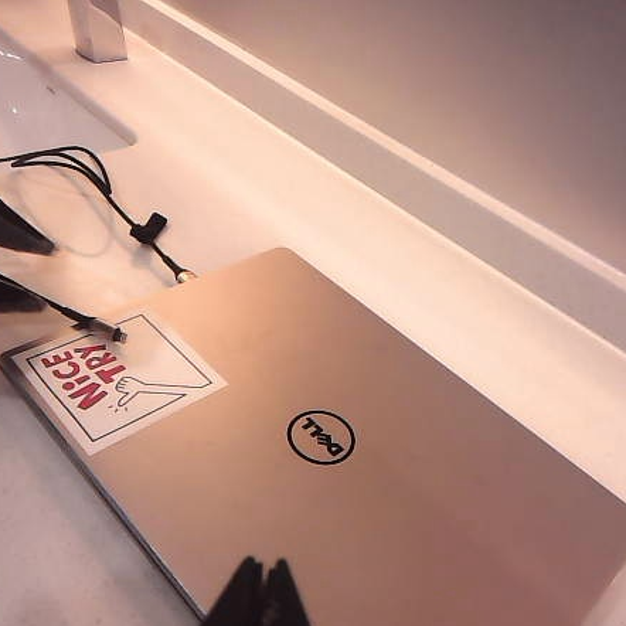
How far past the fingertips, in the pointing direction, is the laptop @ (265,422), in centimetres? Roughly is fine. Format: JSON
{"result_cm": 23}
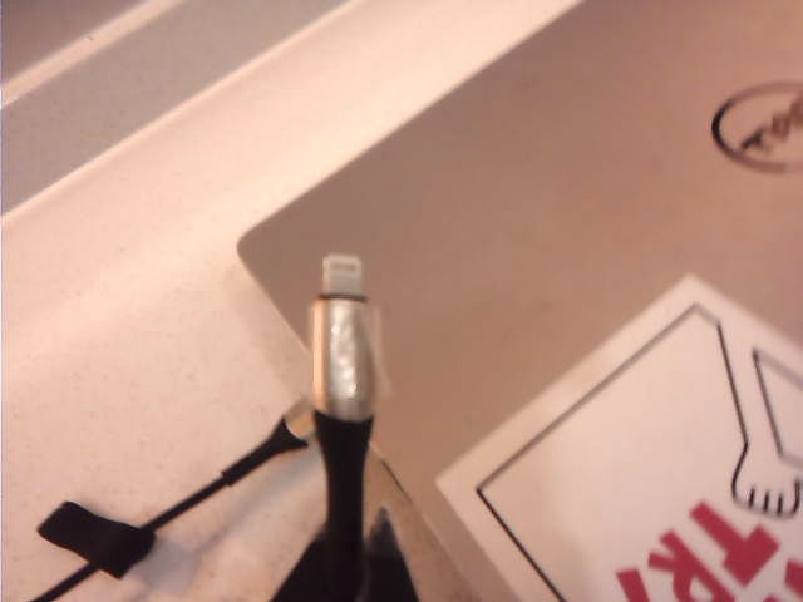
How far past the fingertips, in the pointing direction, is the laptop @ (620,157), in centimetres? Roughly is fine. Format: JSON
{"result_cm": 13}
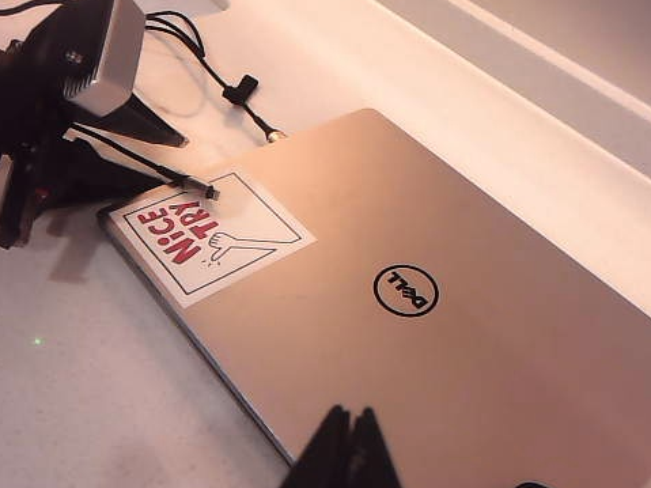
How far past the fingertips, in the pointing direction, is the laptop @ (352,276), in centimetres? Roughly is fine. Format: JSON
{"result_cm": 23}
